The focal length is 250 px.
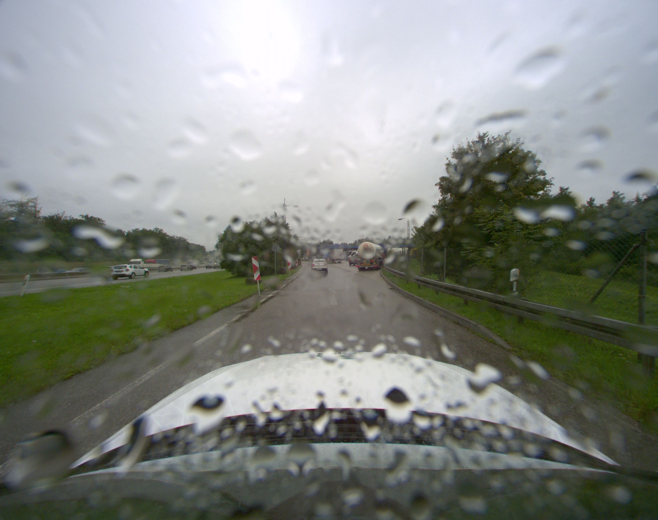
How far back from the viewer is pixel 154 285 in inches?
692

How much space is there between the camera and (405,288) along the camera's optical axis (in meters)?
10.9

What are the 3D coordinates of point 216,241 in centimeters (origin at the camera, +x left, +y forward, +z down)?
(1090, 2292, -153)

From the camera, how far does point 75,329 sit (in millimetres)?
4976

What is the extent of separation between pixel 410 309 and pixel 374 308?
107cm

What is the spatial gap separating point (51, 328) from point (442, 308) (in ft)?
29.6

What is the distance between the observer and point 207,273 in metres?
36.7

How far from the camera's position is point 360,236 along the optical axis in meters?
28.4

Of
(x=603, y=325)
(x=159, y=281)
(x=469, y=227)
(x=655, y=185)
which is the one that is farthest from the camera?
(x=655, y=185)

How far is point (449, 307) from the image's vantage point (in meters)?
6.84

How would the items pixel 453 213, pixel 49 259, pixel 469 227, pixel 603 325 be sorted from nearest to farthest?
pixel 469 227, pixel 453 213, pixel 603 325, pixel 49 259

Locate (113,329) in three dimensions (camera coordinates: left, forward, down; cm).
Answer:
(452, 505, 145)

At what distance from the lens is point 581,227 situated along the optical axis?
2476 inches

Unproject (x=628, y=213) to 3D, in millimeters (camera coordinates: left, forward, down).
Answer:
(-69574, 58054, -10417)

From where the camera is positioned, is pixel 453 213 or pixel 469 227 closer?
pixel 469 227

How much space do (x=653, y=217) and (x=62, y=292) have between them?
8550 cm

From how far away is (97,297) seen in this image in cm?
1212

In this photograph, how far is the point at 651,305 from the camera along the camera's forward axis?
85.3 feet

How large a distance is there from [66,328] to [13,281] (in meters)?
39.2

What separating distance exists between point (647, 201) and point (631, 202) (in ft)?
10.7

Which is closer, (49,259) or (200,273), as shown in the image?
(200,273)

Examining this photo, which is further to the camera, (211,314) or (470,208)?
(470,208)

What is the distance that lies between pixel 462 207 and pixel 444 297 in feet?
29.7
